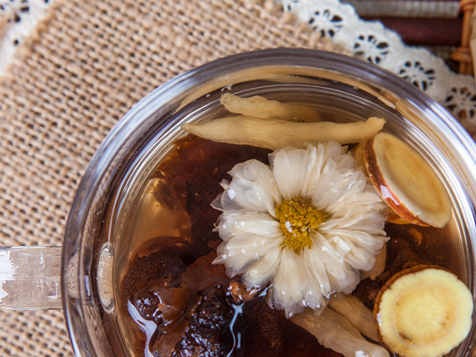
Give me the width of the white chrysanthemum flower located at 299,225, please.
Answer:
0.032 metres
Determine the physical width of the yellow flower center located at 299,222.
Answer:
0.011 metres
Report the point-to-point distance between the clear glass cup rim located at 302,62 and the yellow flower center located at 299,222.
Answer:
0.032 metres
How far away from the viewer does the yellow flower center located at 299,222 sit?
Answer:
0.149 metres
